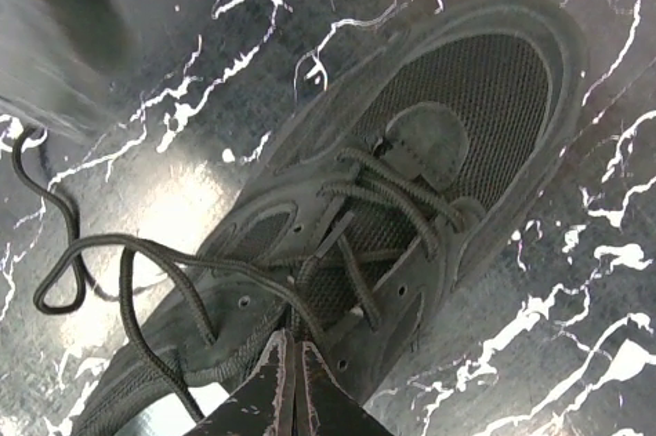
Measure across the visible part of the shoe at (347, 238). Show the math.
True span ≈ 20.8 cm
Opposite edges: (84, 409), (582, 88)
Span in pixels = sqrt((582 - 84)^2 + (409 - 88)^2) = 592 px
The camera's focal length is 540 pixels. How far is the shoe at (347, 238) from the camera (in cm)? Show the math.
Distance from the camera = focal length * true span / span in pixels = 540 * 20.8 / 592 = 19.0 cm
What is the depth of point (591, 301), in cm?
24.6
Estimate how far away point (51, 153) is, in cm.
27.7
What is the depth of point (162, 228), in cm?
27.2
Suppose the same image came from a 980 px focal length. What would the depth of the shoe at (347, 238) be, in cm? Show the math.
Distance from the camera = focal length * true span / span in pixels = 980 * 20.8 / 592 = 34.4 cm
